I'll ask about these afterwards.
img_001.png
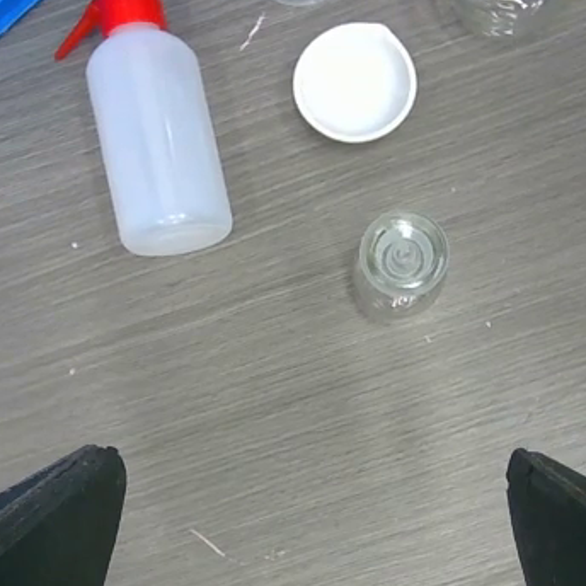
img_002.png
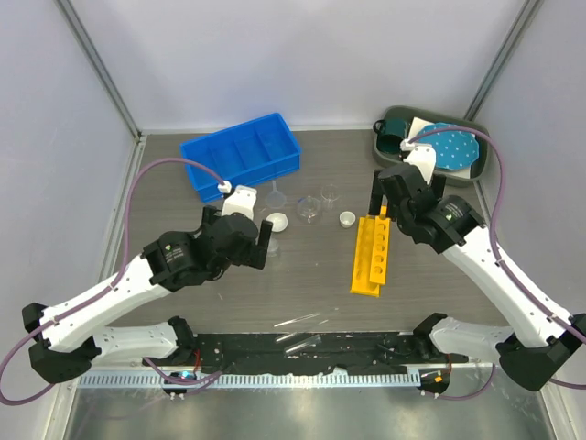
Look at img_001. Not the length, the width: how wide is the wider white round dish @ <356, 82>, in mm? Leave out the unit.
66
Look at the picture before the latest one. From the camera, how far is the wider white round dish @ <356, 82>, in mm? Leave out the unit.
365
